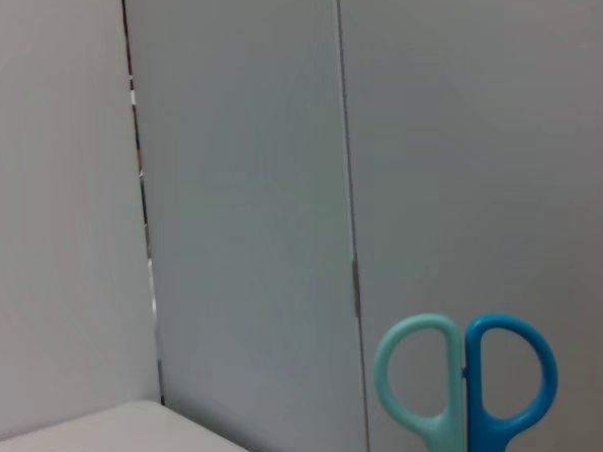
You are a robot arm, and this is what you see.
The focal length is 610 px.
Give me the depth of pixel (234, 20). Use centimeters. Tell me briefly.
Somewhere near 60.4 cm.
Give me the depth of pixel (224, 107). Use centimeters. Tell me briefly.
Somewhere near 63.6 cm.
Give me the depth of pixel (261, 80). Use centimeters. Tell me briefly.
Somewhere near 57.7 cm.
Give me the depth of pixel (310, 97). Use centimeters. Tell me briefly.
Somewhere near 52.5 cm.
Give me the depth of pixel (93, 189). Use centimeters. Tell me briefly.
Somewhere near 76.9 cm.
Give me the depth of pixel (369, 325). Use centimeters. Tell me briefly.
Somewhere near 49.7 cm.
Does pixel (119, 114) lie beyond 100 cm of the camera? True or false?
false
